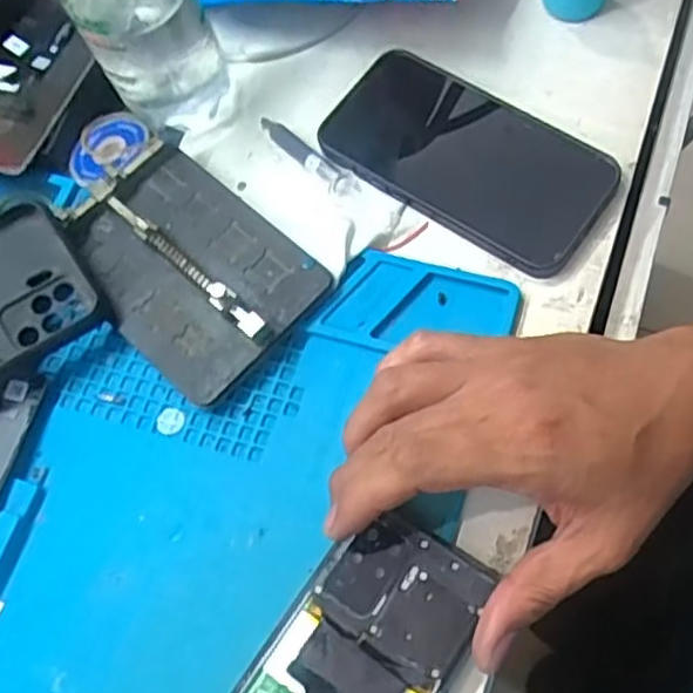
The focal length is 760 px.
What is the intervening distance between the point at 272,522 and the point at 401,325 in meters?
0.109

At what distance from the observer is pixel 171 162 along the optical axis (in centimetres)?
41.9

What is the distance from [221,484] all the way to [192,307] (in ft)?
0.286

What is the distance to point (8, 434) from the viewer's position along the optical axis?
1.234 feet

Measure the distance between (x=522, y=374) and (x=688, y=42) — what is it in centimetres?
26.2

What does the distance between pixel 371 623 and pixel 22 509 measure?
167 mm

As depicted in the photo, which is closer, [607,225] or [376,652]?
[376,652]

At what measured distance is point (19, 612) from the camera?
1.152ft

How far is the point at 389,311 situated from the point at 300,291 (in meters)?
0.044

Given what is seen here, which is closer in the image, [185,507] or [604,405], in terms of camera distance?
[604,405]

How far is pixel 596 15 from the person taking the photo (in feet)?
1.399

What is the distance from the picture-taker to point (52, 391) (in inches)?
15.31

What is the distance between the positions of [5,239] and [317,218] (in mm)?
153

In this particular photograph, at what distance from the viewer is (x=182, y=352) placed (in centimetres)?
37.4

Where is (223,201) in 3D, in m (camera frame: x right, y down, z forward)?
(-0.061, -0.074, 0.404)

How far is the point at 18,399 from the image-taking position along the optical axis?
1.257 ft

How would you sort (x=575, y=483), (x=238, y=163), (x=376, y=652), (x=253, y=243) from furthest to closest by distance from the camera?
(x=238, y=163) → (x=253, y=243) → (x=376, y=652) → (x=575, y=483)

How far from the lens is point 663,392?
291mm

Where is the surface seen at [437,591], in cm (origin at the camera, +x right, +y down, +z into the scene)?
(3.8, 10.1, 30.8)

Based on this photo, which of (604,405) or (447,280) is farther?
(447,280)

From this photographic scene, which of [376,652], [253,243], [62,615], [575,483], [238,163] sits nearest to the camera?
[575,483]

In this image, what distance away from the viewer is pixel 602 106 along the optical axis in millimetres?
395

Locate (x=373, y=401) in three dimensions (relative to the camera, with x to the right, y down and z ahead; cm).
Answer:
(1.2, 2.3, 31.0)
